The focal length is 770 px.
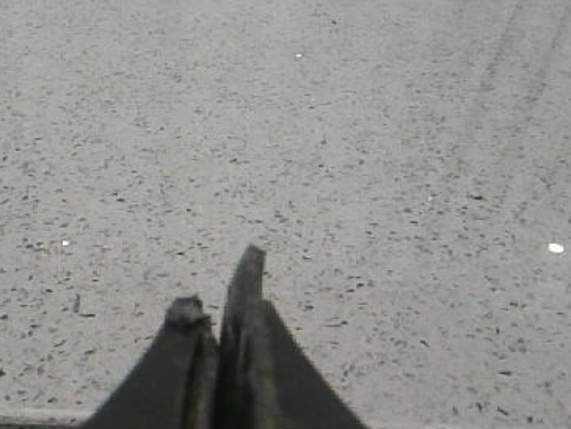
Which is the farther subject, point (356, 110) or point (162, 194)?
point (356, 110)

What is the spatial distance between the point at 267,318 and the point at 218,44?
1.034 feet

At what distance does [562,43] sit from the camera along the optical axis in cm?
44.1

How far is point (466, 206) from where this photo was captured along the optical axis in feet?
0.922

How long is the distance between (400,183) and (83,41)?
192 millimetres

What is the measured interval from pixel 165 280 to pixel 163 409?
0.152 metres

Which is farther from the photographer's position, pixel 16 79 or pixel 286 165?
pixel 16 79

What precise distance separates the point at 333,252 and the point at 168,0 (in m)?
0.264

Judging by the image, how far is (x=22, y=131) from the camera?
0.987ft

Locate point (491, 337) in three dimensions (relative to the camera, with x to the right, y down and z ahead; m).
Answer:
(0.057, 0.034, 0.222)

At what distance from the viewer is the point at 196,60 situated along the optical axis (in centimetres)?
37.9

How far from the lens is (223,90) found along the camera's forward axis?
1.150ft

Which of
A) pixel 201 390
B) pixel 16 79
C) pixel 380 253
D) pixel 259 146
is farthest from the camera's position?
pixel 16 79

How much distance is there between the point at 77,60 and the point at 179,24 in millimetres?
76

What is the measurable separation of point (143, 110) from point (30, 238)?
102 mm

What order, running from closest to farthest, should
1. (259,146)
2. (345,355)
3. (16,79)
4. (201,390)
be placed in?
(201,390) < (345,355) < (259,146) < (16,79)

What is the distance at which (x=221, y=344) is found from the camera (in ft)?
0.385

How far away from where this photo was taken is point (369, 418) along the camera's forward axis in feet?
0.628

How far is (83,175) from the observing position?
10.91 inches

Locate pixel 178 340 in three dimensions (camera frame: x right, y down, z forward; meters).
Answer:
(-0.014, 0.016, 0.099)

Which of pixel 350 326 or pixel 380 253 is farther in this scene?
pixel 380 253

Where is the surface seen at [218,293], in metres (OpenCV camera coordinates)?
(-0.020, 0.023, 0.227)

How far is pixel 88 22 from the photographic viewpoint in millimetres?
414
